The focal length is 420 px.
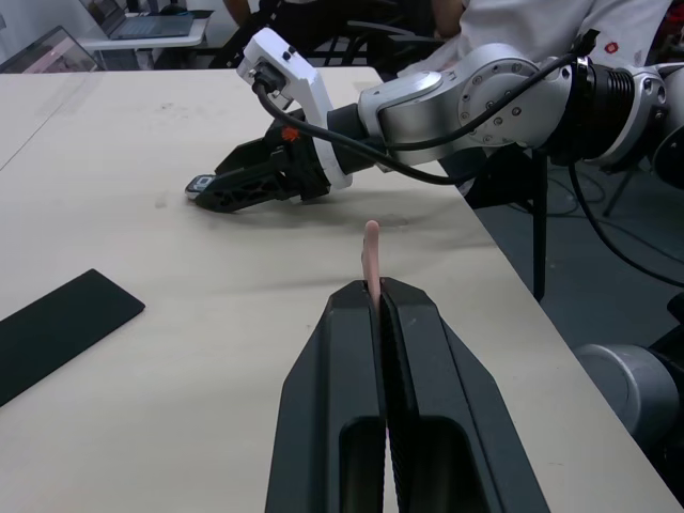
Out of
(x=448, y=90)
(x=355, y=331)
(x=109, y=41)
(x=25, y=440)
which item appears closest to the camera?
(x=355, y=331)

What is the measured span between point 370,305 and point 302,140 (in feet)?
0.740

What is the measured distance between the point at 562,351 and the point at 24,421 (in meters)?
0.271

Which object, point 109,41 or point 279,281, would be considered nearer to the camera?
point 279,281

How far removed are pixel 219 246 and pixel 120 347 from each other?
0.094 meters

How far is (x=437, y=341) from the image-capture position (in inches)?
2.79

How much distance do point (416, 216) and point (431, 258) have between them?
0.161ft

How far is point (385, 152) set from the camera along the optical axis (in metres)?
0.282

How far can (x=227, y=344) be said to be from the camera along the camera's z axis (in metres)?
0.228

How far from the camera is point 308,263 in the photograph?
0.917 ft

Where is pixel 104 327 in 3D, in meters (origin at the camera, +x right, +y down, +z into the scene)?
(-0.133, 0.039, 0.236)

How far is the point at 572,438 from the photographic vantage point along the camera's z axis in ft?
0.618

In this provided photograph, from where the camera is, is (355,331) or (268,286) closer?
(355,331)

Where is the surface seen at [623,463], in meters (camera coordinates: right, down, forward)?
(0.122, 0.088, 0.179)

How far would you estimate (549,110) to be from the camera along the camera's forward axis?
263 mm

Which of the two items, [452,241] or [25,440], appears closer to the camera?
[25,440]

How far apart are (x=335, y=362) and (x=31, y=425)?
7.88 inches

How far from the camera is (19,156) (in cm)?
40.5

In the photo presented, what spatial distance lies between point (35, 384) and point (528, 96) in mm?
318

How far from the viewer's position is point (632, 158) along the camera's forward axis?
278mm

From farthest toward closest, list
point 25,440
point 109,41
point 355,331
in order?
point 109,41 > point 25,440 > point 355,331

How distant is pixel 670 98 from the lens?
0.843 ft

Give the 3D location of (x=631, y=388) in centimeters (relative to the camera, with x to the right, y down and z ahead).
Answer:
(22.0, 9.9, 31.6)
